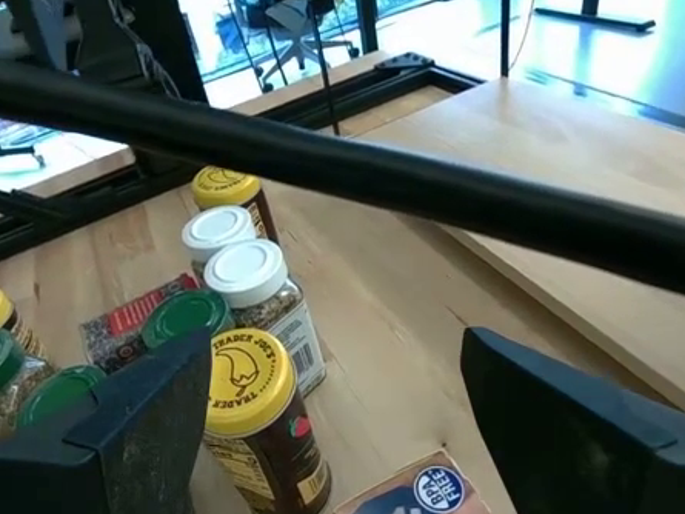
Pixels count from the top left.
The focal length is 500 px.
Find out if the surface at (656,10) is farther than 200 inches from the camera
Answer: no
Find out if the surface at (462,96) is farther than 50 inches from the camera
Answer: no
Find out if the surface at (477,26) is farther than 49 inches from the camera
Answer: yes
Find out if the surface at (227,199) is farther than 7 inches from the camera
Answer: yes
Find out if the surface at (276,73) is farther than 48 inches from the camera
Answer: yes
